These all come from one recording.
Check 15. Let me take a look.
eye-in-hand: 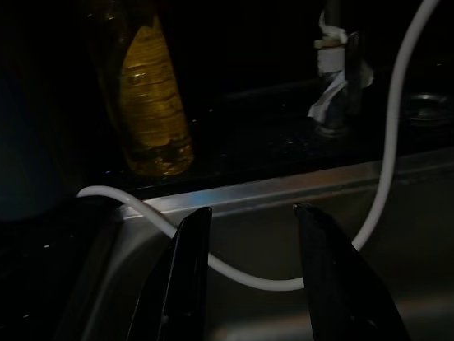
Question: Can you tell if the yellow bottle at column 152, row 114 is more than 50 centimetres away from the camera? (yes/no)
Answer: No

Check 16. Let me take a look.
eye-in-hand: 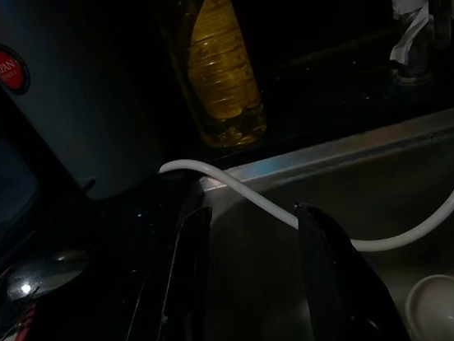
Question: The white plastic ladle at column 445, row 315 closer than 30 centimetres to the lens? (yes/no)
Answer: No

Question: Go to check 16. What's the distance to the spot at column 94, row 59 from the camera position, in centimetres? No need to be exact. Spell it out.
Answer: Thirty-one centimetres

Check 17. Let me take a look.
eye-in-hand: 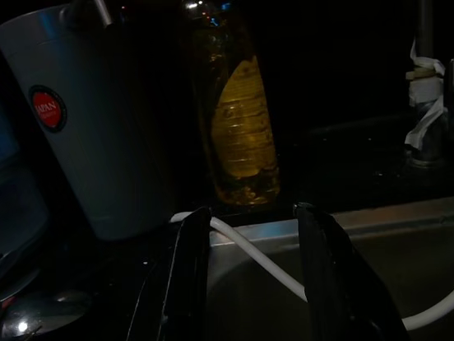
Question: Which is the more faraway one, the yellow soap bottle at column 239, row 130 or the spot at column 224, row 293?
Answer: The yellow soap bottle at column 239, row 130

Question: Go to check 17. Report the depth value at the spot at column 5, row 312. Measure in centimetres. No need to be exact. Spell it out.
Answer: Twenty-four centimetres

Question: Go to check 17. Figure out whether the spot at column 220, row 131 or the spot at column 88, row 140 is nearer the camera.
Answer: The spot at column 88, row 140

